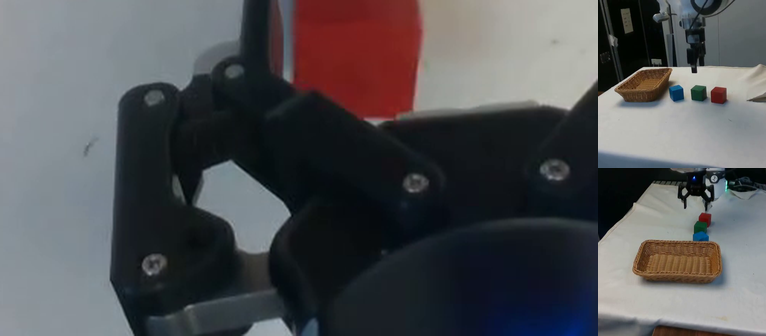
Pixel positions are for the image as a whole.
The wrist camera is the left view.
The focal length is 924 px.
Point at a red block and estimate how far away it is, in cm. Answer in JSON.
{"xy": [354, 28], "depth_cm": 34.5}
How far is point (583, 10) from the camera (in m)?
0.40
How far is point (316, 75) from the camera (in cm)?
35.7
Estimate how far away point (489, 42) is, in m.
0.41
